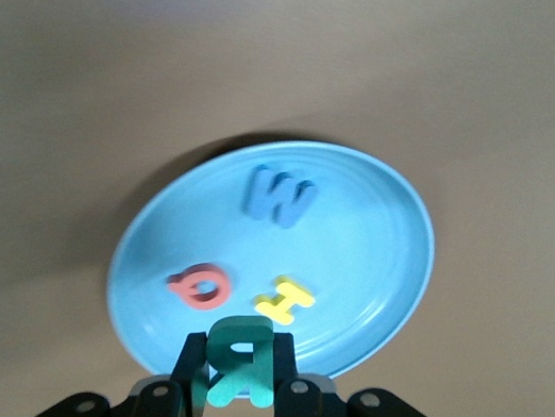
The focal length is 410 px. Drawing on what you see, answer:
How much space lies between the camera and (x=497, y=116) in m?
0.246

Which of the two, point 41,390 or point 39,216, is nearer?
point 39,216

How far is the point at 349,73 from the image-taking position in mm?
214

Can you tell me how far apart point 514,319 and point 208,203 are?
289 mm

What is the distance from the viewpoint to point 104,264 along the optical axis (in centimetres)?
24.2

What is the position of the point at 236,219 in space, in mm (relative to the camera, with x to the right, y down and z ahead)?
(-24, 6, 240)

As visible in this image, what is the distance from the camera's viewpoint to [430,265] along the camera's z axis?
0.262 meters

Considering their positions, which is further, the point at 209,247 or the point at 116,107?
the point at 209,247

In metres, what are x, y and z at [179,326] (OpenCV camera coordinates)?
(-0.064, 0.077, 0.268)

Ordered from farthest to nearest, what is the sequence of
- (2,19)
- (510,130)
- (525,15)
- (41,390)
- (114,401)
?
(114,401) → (41,390) → (510,130) → (525,15) → (2,19)

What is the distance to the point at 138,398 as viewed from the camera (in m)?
0.113

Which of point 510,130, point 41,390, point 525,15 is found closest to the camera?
point 525,15

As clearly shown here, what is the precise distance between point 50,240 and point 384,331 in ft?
0.735

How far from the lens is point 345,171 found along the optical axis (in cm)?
23.1

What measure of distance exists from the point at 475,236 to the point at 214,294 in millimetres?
187

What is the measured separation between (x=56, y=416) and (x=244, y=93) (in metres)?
0.158

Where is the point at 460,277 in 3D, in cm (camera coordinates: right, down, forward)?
(13.8, 5.2, 31.3)

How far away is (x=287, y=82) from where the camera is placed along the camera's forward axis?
209mm

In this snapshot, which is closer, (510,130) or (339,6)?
(339,6)

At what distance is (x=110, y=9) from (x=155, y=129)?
0.058 metres

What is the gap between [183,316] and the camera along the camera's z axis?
10.49 inches

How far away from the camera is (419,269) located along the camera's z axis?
0.881 ft

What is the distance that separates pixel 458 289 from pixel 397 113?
0.163 meters
